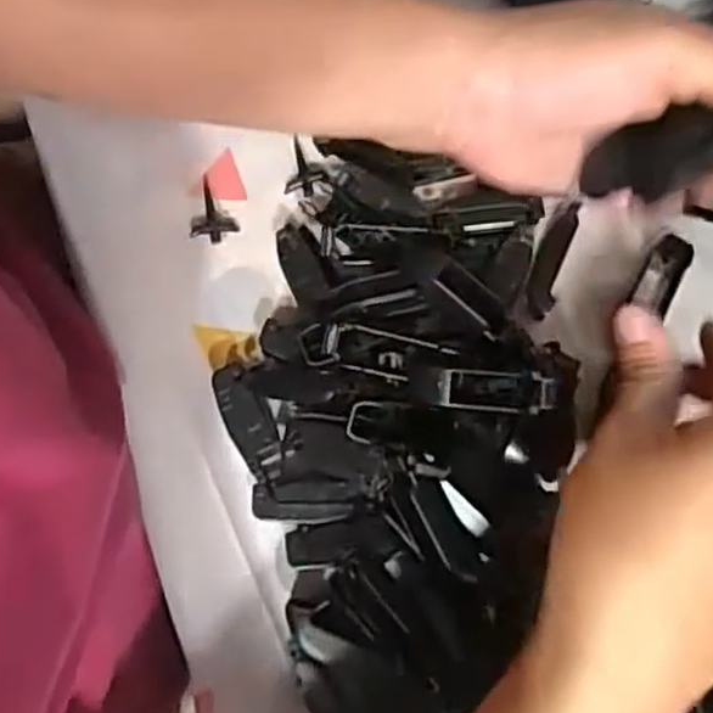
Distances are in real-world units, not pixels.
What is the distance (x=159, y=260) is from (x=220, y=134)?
0.212ft

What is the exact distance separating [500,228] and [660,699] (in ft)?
0.621

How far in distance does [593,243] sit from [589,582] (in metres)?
0.168

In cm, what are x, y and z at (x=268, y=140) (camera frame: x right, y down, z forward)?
(-4.2, -10.5, 37.7)

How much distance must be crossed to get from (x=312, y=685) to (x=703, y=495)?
6.98 inches

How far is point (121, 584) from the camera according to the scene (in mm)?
352

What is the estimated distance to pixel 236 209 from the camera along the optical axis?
14.88 inches

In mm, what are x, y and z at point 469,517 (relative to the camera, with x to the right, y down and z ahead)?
(45, 57, 339)

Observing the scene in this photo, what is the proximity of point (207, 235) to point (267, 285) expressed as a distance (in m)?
0.036

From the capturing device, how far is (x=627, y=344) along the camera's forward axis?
283mm

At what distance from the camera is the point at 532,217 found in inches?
14.41

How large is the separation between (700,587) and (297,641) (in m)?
0.169

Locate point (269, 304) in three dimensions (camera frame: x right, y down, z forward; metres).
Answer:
(-0.039, -0.027, 0.374)

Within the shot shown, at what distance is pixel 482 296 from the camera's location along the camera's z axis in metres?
0.335

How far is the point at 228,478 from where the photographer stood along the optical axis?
36.8 centimetres

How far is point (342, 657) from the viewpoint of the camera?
0.350m

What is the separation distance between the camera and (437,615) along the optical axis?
350 millimetres

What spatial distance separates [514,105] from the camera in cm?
24.8
